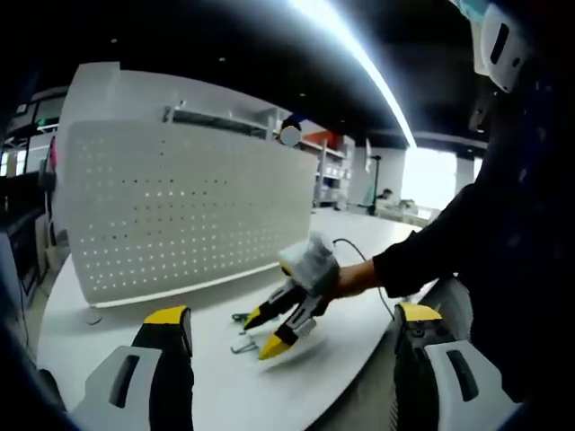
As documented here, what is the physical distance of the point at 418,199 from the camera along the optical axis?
4.338m

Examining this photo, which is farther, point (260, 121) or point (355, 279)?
point (260, 121)

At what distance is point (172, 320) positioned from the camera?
2.96 inches

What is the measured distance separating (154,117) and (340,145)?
452.3 cm

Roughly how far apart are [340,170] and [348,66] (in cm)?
273.6

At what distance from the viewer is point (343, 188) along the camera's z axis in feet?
15.556

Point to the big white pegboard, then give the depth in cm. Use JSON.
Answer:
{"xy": [180, 211], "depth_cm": 34.6}

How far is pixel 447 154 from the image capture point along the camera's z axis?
3.640 metres

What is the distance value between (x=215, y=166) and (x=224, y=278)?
28.2 cm

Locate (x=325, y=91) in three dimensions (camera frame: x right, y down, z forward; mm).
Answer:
(619, -2252, 2766)

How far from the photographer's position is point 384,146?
490.4cm

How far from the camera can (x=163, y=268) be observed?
1.099ft

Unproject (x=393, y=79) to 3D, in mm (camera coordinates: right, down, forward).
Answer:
(1642, -2238, 2102)

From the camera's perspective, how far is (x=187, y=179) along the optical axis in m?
0.343

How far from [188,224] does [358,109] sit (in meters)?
4.168

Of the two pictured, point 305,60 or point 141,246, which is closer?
point 141,246

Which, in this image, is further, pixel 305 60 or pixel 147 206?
pixel 305 60

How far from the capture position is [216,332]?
28.1 cm
